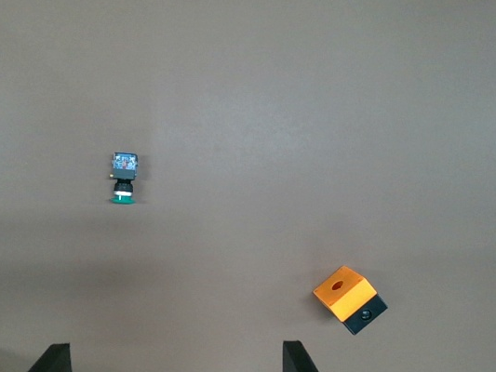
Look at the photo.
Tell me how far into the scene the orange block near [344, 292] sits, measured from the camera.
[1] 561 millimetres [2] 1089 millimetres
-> 1
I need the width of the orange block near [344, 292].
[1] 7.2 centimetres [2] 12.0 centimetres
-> 1
